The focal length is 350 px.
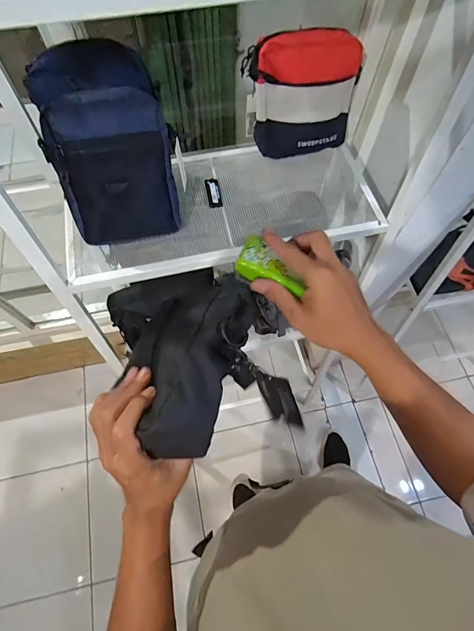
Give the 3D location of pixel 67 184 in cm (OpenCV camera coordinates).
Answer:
(-24.2, -18.8, 50.7)

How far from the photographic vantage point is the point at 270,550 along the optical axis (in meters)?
0.320

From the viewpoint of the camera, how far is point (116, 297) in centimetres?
71.3

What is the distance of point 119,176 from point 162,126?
0.092m

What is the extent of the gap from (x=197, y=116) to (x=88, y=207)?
69.7 centimetres

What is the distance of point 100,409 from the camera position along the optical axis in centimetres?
33.7

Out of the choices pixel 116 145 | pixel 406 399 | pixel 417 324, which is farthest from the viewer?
pixel 417 324

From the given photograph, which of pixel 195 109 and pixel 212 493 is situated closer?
pixel 195 109

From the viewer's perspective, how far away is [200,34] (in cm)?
87.5

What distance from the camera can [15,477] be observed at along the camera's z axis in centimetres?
136.5

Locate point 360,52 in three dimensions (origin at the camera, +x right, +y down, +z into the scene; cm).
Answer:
(19.4, -41.5, 55.9)

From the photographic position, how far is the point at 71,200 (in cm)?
52.4

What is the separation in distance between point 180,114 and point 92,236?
687 mm

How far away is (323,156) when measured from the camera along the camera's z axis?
2.543 ft

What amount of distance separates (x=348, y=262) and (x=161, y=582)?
2.394ft

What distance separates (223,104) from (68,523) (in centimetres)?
159.7

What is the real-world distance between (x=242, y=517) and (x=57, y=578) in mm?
1330

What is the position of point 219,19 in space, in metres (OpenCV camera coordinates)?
(-0.043, -0.711, 0.851)

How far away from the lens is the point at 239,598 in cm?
28.2

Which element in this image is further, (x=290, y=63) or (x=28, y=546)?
(x=28, y=546)

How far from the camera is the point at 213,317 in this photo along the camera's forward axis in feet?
1.130

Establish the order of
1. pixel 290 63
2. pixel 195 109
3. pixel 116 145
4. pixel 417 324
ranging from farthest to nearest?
1. pixel 417 324
2. pixel 195 109
3. pixel 290 63
4. pixel 116 145

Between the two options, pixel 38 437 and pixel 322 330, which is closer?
pixel 322 330
